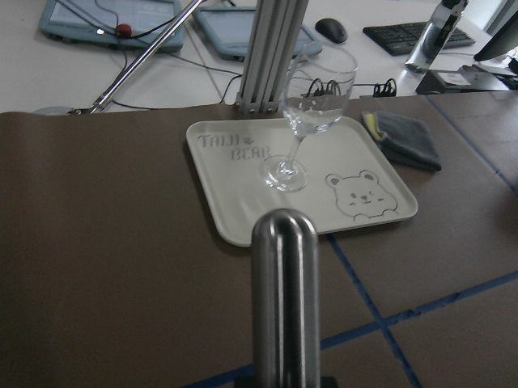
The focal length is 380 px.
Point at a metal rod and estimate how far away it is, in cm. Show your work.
Pixel: (285, 260)
Edges: (253, 299), (318, 298)
Apparent size = sqrt((318 - 253)**2 + (299 - 298)**2) = 65 px
Physical size ~ 1.9 cm
Distance from the camera = focal length * physical size / apparent size = 380 * 1.9 / 65 = 11.1 cm
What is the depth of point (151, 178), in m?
0.51
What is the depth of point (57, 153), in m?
0.50
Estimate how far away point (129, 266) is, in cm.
41.7
